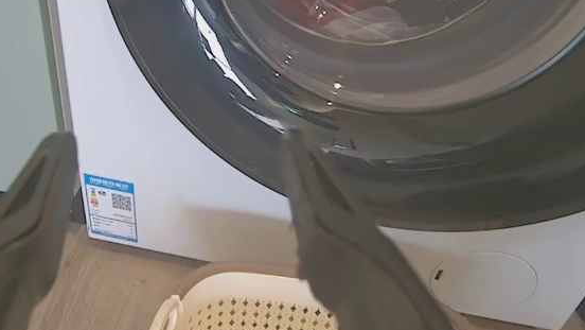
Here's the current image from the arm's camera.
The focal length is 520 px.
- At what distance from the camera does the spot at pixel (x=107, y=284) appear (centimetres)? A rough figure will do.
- Looks like 70 cm.
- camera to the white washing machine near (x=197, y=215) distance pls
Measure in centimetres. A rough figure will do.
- I'd estimate 65 cm.
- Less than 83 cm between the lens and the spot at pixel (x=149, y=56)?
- yes
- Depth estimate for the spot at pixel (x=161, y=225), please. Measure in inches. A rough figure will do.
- 27 in from the camera.
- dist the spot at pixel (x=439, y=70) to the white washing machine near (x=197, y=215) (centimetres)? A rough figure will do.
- Looks like 33 cm.
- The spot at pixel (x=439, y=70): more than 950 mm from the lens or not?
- no
